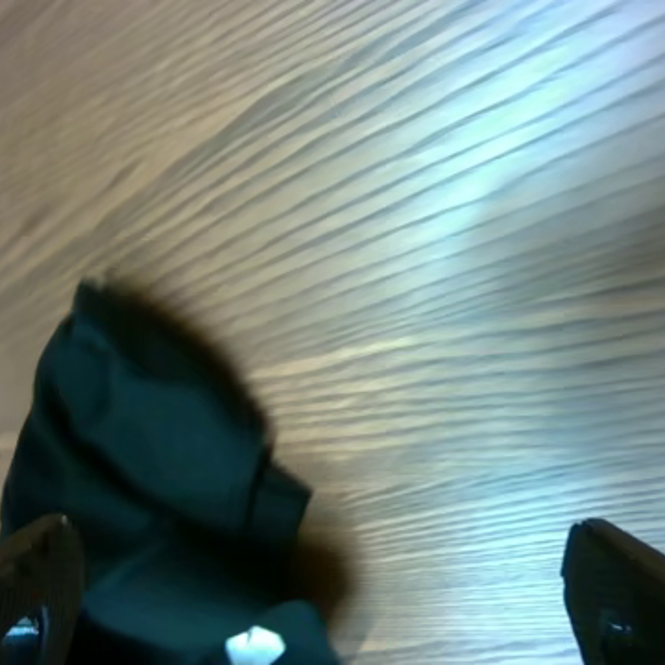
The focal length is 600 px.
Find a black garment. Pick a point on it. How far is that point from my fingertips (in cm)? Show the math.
Where the fingertips would meet: at (320, 550), depth ~ 9.5 cm
Black garment: at (139, 460), depth ~ 32.1 cm
Ahead = object depth - fingertip depth = 32.1 - 9.5 = 22.6 cm
Right of the fingertips ~ -9.8 cm
Down from the fingertips ~ 3.5 cm
Distance = sqrt(ahead**2 + right**2 + down**2) = sqrt(22.6**2 + (-9.8)**2 + 3.5**2) = 24.9 cm
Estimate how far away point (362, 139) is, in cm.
25.1
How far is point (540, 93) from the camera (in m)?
0.22
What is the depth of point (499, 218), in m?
0.24
